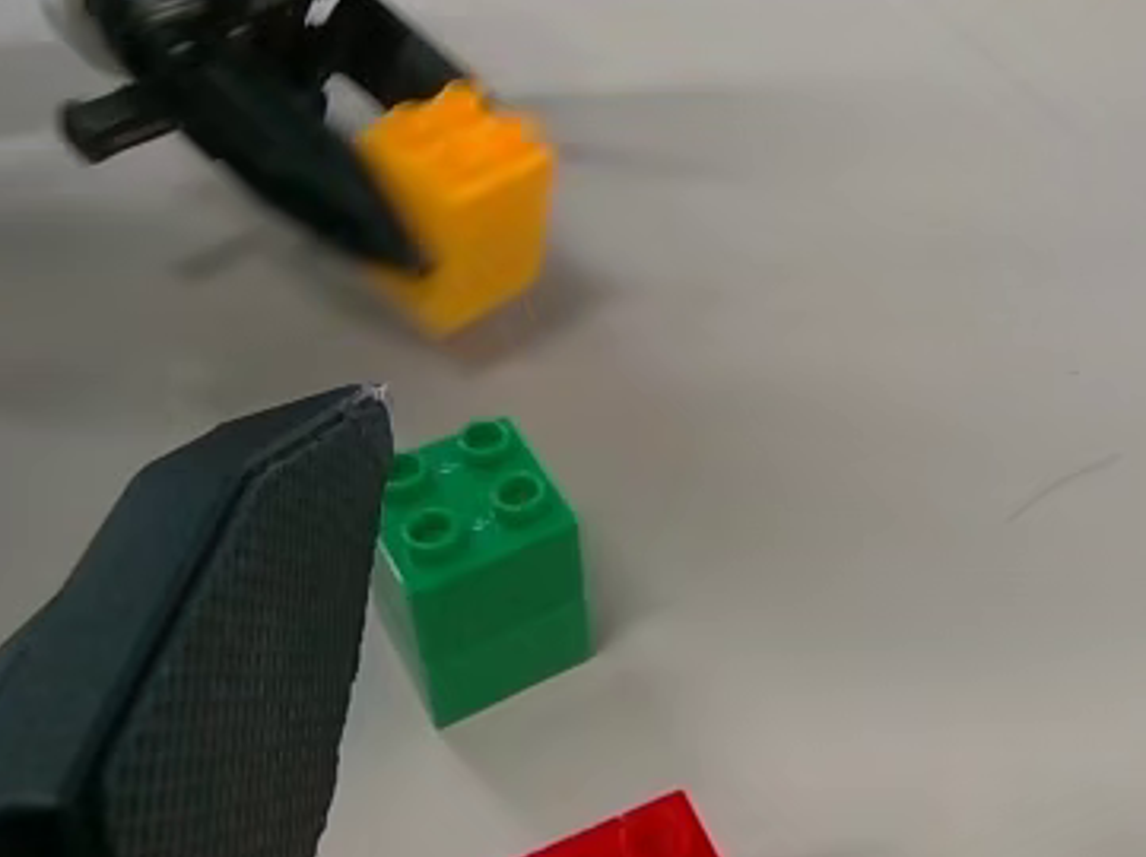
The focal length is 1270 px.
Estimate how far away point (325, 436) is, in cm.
8.7
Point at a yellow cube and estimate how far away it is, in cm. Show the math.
Location: (465, 169)
Edges: (445, 88), (483, 317)
Span in pixels = √((483 − 445)² + (317 − 88)²) = 232 px
Physical span ≈ 5.5 cm
Depth = focal length × physical span / span in pixels = 1270 × 5.5 / 232 = 30.1 cm
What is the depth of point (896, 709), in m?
0.233
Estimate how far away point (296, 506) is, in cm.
8.1
